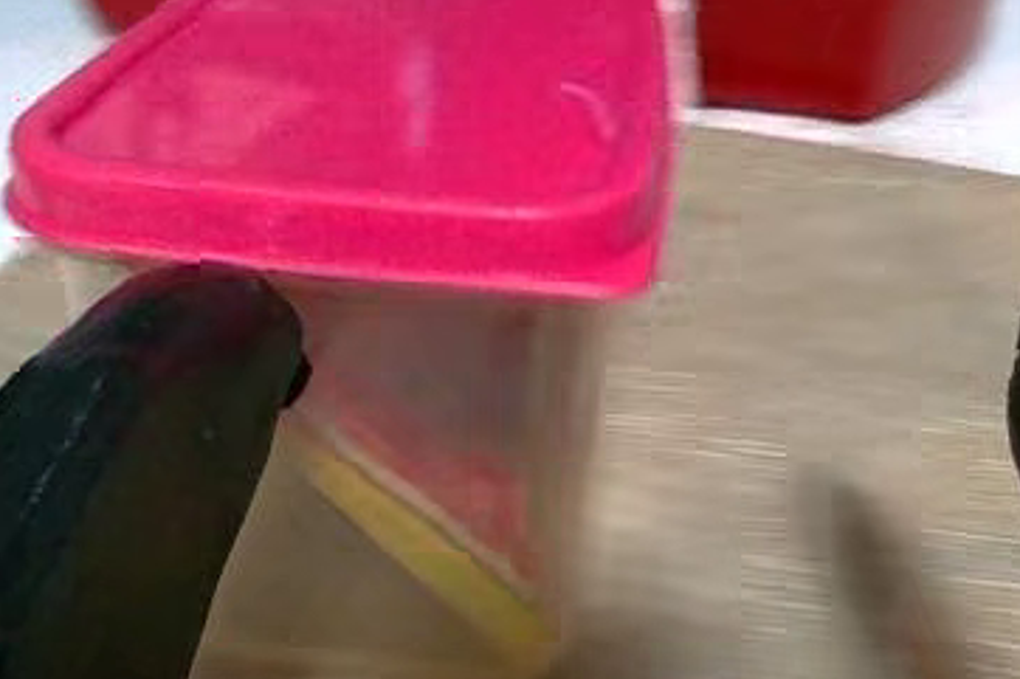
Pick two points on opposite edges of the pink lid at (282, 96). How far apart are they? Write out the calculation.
Real size ≈ 6.6 cm
Opposite edges: (71, 78), (669, 130)
Size in the image = √((669 - 71)² + (130 - 78)²) = 600 px
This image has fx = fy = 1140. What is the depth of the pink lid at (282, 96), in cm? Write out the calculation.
Distance from the camera = focal length × real size / size in the image = 1140 × 6.6 / 600 = 12.5 cm
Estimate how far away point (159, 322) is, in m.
0.083
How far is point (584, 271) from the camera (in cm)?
11.0
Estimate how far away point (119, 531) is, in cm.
6.8
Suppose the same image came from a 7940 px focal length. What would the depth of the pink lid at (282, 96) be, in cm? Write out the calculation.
Distance from the camera = focal length × real size / size in the image = 7940 × 6.6 / 600 = 87.3 cm
